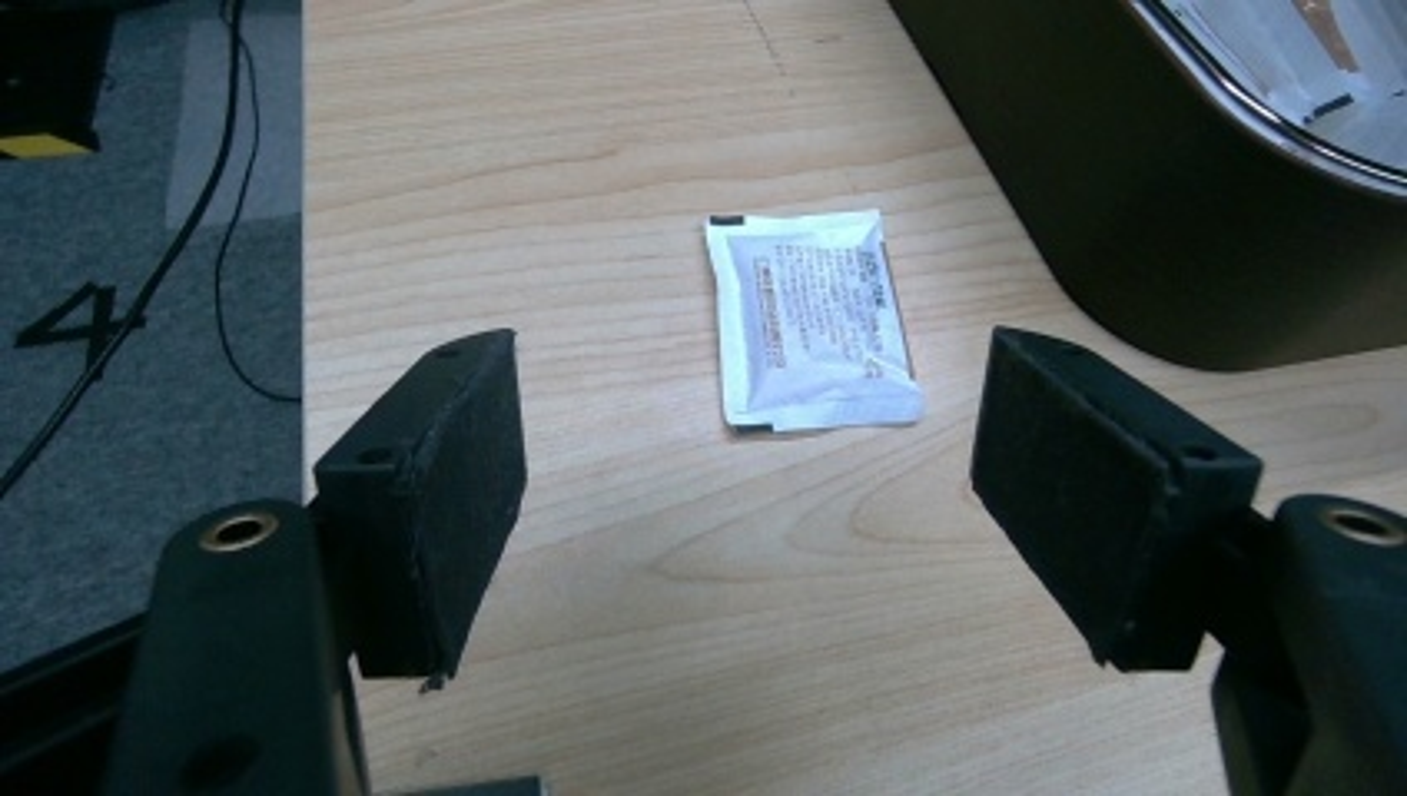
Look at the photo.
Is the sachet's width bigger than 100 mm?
no
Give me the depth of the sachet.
188 mm
